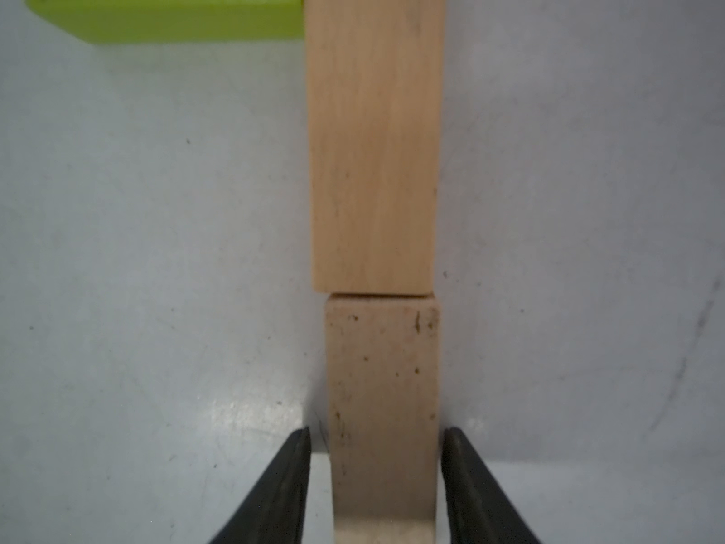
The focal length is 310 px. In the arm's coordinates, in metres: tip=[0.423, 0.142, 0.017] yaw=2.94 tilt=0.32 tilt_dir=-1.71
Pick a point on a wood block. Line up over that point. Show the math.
Wood block: pixel (374, 42)
Going straight down, the gripper lands at: (377, 445)
Offset right in the picture ≈ -0.001 m
Offset up in the picture ≈ 0.099 m
Picture right, in the arm's axes = (cos(yaw), sin(yaw)) = (cos(2.94), sin(2.94)) = (-0.980, 0.200)
Picture up, in the arm's axes = (-sin(yaw), cos(yaw)) = (-0.200, -0.980)
Move = offset right × picture right + offset up × picture up = -0.001 × (-0.980, 0.200) + 0.099 × (-0.200, -0.980) = (-0.019, -0.097) m
Goal = tip + move = (0.423, 0.142) + (-0.019, -0.097) = (0.404, 0.045) m
Distance to move = √((-0.019)² + (-0.097)²) = 0.099 m
Already lined up (within 0.02 m)? 0.099 ≥ 0.02, so no
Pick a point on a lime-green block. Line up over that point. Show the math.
Lime-green block: pixel (102, 21)
Going straight down, the gripper lands at: (377, 445)
Offset right in the picture ≈ -0.064 m
Offset up in the picture ≈ 0.106 m
Picture right, in the arm's axes = (cos(yaw), sin(yaw)) = (cos(2.94), sin(2.94)) = (-0.980, 0.200)
Picture up, in the arm's axes = (-sin(yaw), cos(yaw)) = (-0.200, -0.980)
Move = offset right × picture right + offset up × picture up = -0.064 × (-0.980, 0.200) + 0.106 × (-0.200, -0.980) = (0.042, -0.117) m
Goal = tip + move = (0.423, 0.142) + (0.042, -0.117) = (0.465, 0.025) m
Distance to move = √(0.042² + (-0.117)²) = 0.124 m
Already lined up (within 0.02 m)? 0.124 ≥ 0.02, so no
